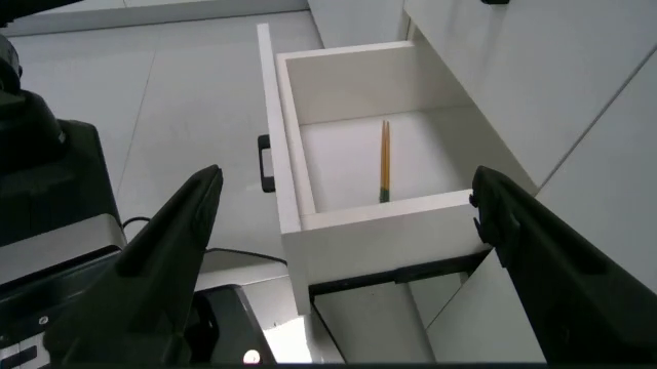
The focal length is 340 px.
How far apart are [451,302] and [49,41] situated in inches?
85.11

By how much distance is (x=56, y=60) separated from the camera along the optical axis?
1.545 metres

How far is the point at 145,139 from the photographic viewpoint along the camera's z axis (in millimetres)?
1150

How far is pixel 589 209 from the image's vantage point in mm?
242

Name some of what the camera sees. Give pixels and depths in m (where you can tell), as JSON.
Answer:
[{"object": "drawer", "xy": [291, 144]}, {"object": "chopsticks", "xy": [385, 159], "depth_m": 0.551}]

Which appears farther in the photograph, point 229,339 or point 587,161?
point 229,339

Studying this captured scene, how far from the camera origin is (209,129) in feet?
3.764

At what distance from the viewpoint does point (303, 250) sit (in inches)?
13.68

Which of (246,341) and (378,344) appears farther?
(378,344)

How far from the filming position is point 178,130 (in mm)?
1163

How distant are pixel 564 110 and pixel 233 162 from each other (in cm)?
91.9

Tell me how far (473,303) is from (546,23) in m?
0.333

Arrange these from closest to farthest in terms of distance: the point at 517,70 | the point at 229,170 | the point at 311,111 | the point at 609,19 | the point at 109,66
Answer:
1. the point at 609,19
2. the point at 517,70
3. the point at 311,111
4. the point at 229,170
5. the point at 109,66

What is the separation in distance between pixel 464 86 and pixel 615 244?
229 mm

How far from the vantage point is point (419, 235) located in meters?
0.369

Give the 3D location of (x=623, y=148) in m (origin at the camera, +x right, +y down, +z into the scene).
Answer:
(0.195, -0.025, 0.212)

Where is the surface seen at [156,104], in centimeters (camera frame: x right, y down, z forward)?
(-63.8, -31.4, 126.9)

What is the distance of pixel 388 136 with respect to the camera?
0.581 metres
